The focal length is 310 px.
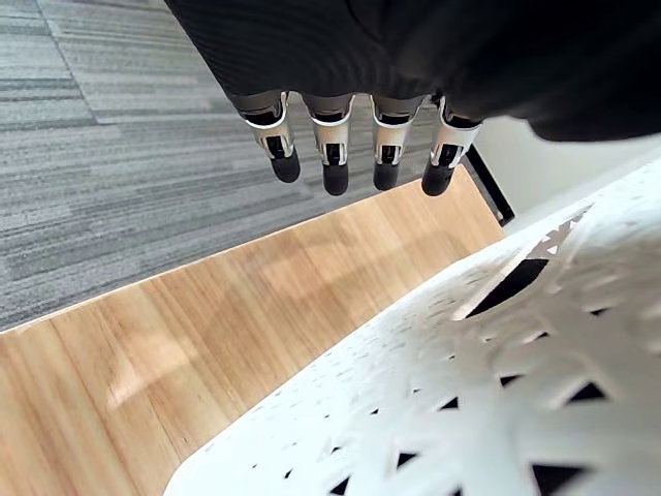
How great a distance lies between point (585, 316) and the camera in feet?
0.173

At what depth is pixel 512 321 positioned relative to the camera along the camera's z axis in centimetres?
6.7

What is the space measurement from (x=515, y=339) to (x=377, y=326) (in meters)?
0.146

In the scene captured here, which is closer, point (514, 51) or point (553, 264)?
point (514, 51)

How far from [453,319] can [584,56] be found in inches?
2.58

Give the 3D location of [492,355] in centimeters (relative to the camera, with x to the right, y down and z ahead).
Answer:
(3.0, 1.9, 5.9)

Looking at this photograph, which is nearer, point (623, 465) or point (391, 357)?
point (623, 465)

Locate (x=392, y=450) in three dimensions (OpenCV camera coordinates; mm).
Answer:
(9, 32, 52)

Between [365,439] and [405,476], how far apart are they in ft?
0.051

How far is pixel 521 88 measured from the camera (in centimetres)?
4.2

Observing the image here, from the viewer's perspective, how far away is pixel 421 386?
6.5 cm

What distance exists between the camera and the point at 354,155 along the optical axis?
36.27 inches

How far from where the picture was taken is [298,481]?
0.198 ft

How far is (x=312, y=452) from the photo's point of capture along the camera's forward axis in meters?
0.068

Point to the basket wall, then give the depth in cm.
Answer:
(495, 394), 4.9 cm

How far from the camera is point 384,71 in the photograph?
6.1cm

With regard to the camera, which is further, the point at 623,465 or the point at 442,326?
the point at 442,326

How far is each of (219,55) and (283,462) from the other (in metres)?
0.087
